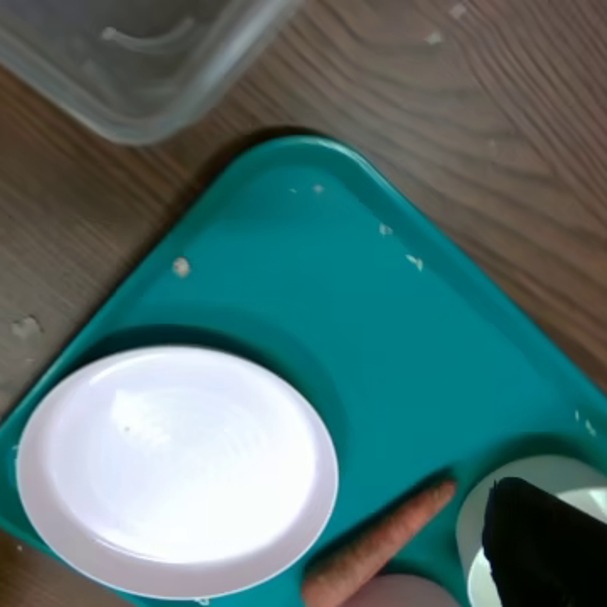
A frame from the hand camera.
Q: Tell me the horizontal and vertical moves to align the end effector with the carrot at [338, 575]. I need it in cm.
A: right: 7.2; down: 23.7
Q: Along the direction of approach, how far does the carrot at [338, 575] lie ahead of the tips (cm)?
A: 16.7
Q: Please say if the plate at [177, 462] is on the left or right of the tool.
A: left
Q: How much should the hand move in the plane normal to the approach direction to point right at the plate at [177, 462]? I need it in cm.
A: left: 2.9; down: 15.9
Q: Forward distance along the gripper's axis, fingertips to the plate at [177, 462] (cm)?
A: 18.5
